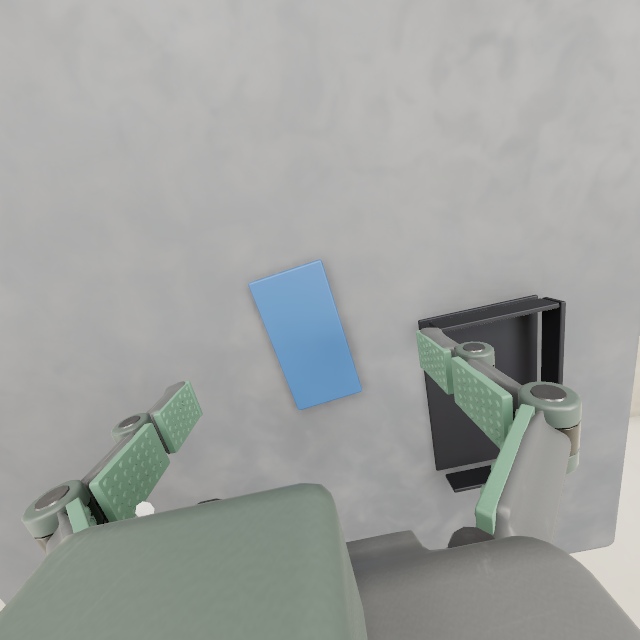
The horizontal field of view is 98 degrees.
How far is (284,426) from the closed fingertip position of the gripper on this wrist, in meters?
0.111

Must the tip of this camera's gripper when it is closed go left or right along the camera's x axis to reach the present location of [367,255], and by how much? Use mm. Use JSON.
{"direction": "right", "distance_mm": 45}

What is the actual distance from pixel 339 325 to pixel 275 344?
0.055m

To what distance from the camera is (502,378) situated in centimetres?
10.4

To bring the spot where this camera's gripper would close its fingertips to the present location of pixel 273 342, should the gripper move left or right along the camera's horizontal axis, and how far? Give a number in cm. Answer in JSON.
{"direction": "left", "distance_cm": 3.0}

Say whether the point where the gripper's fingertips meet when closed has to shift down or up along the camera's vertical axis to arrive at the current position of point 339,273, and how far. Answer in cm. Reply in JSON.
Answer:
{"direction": "up", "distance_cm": 6.9}

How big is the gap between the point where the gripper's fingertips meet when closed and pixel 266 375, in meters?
0.082

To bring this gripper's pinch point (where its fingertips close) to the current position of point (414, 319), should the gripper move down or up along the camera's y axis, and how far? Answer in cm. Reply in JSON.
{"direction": "up", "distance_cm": 3.3}

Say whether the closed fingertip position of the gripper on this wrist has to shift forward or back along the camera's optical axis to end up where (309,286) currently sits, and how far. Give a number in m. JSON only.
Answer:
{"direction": "forward", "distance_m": 0.044}

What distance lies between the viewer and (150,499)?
273mm

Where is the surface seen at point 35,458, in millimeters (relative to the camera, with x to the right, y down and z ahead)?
(-263, 128, 255)

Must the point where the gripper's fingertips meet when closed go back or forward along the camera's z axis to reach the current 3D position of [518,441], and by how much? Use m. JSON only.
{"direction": "back", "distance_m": 0.094}

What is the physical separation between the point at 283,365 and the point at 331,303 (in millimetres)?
66

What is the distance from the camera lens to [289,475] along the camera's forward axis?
27.1 centimetres

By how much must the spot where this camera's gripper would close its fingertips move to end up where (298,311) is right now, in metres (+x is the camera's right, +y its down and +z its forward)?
(-0.009, -0.039, 0.050)

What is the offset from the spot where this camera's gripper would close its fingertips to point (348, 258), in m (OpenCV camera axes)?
(0.031, -0.080, 0.046)

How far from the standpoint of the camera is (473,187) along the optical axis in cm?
20.3

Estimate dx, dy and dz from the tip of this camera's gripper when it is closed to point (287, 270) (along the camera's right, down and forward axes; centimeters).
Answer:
(-1.6, -7.0, 4.1)

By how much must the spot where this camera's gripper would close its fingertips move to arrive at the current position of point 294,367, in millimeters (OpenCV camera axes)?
(-13, 7, 63)

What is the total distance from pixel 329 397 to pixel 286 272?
0.114 metres
